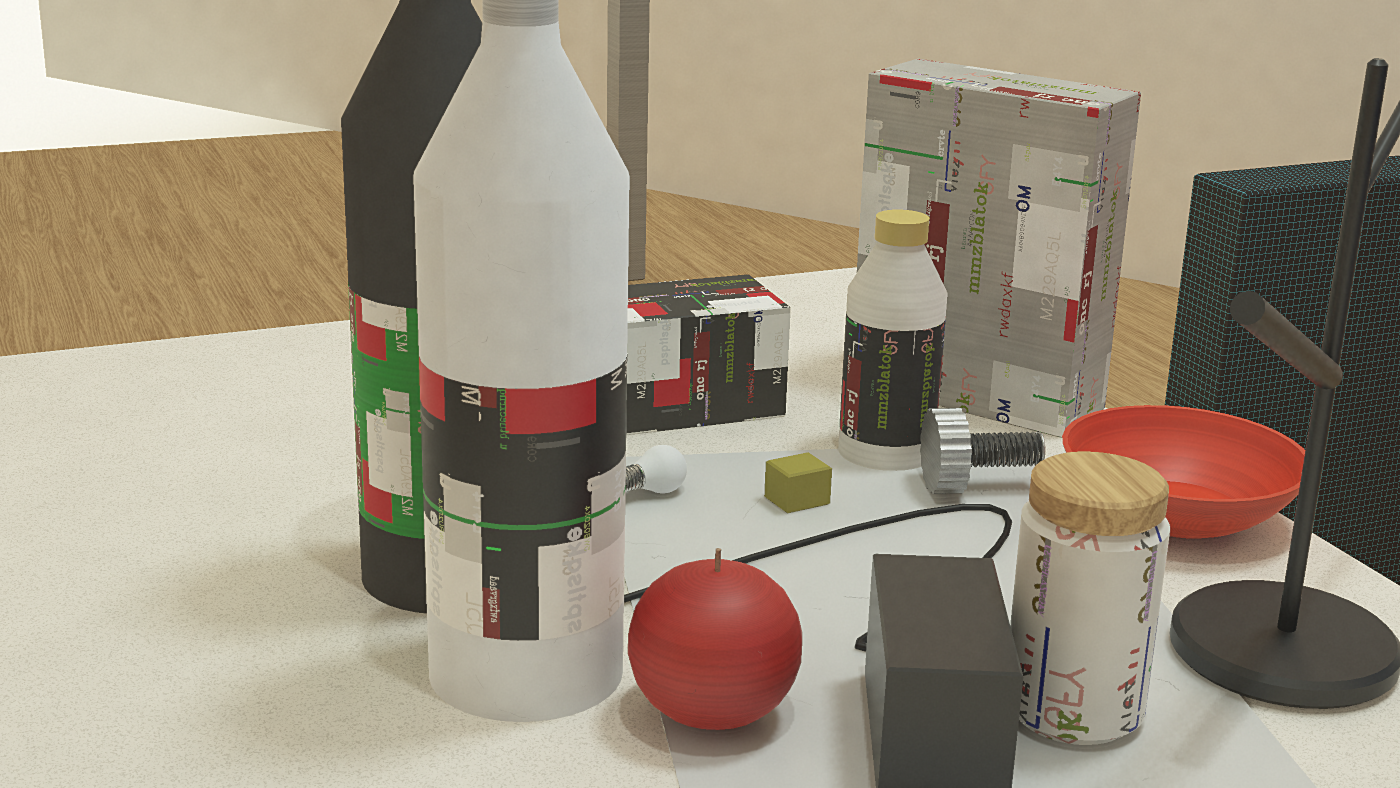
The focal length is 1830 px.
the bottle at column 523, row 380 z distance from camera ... 73.6cm.
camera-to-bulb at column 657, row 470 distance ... 100.1cm.
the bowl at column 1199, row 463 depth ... 104.3cm.
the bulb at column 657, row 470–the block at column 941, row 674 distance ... 31.4cm.
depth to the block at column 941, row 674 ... 71.8cm.
